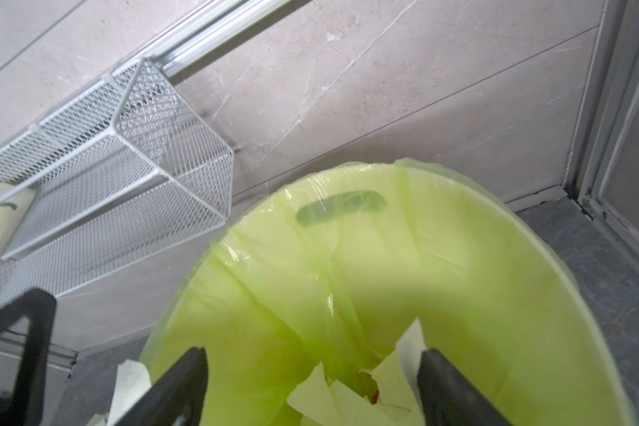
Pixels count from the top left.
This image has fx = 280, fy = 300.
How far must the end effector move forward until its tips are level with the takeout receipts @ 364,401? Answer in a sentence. The along-axis distance from the fingertips to the takeout receipts @ 364,401 works out to 118 mm.
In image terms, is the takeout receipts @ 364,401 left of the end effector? No
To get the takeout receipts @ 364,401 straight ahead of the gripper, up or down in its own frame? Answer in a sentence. In gripper coordinates, pointing straight at the takeout receipts @ 364,401 requires the gripper to move down.
